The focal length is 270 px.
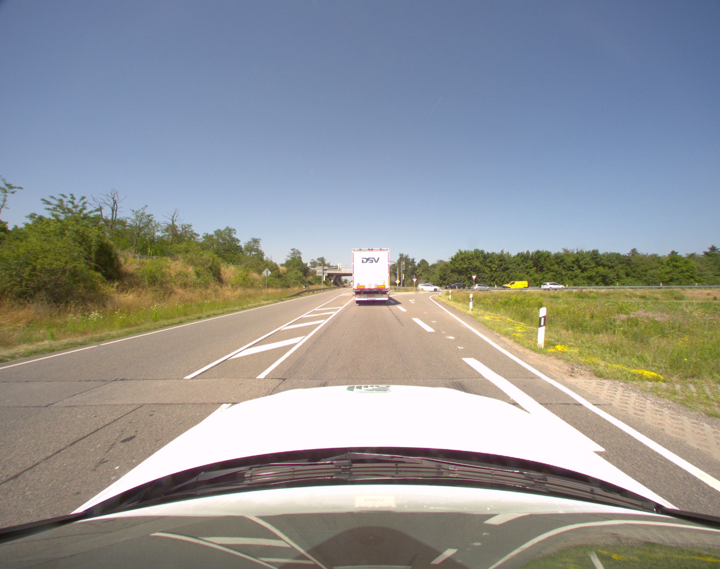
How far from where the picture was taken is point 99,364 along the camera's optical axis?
5.37m

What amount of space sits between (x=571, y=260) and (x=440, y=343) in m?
81.6

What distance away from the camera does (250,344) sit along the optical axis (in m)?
6.88

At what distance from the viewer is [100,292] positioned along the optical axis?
564 inches

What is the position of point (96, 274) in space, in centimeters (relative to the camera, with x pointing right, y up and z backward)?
(-1381, 41, -1384)

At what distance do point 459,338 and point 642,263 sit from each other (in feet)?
316

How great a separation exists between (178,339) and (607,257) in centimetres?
9370

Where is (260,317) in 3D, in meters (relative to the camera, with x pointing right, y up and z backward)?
(-4.89, -1.61, -12.59)

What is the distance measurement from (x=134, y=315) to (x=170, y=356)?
729 centimetres

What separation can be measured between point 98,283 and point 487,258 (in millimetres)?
74380

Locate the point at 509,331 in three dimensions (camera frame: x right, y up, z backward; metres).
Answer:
(4.43, -1.47, -8.27)

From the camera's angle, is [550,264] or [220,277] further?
[550,264]

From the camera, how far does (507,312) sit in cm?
1472

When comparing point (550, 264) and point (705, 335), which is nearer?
point (705, 335)

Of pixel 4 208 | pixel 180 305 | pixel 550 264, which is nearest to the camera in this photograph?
pixel 180 305

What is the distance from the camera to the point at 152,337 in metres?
8.32

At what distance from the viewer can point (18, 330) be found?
31.0ft

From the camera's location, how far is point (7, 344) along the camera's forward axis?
296 inches

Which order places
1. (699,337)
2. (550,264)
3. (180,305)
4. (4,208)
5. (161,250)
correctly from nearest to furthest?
1. (699,337)
2. (180,305)
3. (4,208)
4. (161,250)
5. (550,264)

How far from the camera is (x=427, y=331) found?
28.6 feet

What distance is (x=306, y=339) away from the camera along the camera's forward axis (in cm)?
745

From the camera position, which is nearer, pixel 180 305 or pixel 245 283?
pixel 180 305

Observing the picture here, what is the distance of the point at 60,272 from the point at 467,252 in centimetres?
7070
